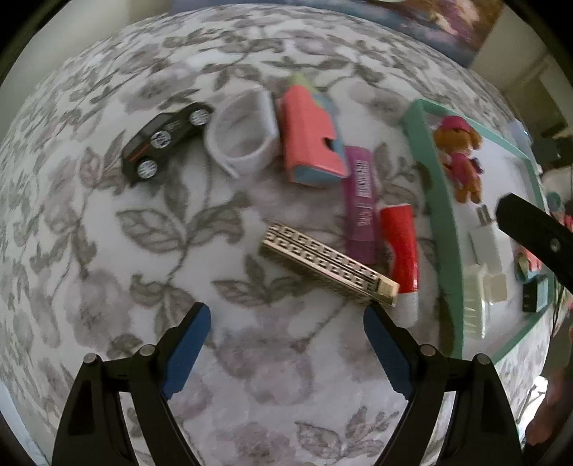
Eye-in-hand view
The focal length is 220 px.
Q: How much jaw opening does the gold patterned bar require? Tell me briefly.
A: About 16 millimetres.
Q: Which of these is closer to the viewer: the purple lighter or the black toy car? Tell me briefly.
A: Closer: the black toy car
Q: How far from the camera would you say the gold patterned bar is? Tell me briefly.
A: I'd say 107 millimetres.
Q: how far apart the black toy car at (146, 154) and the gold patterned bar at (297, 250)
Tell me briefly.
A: Roughly 100 millimetres.
